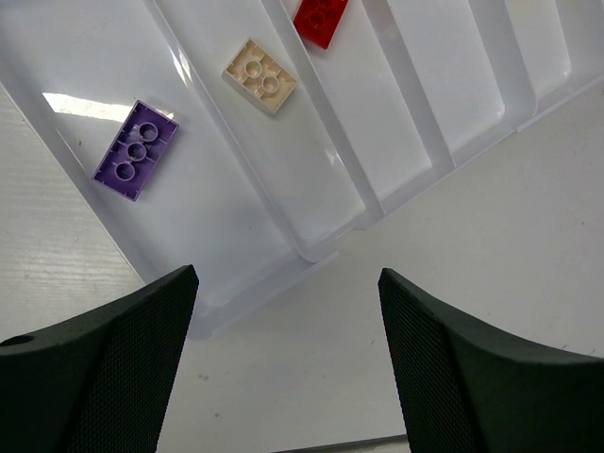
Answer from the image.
I want a half-size crop that includes the part of the white tray seen at (420,84). Which half do I discard, left or right?
left

Which sideways direction, right or left, would bring the gripper nearer to the purple brick seen at (133,156) as the camera sees it?
left

If this image were rotated 180 degrees, which side of the purple brick seen at (133,156) would the gripper be on, right or left?
left

Say someone nudges the white tray seen at (420,84) straight toward the middle of the picture. Would it slide left or right?
left

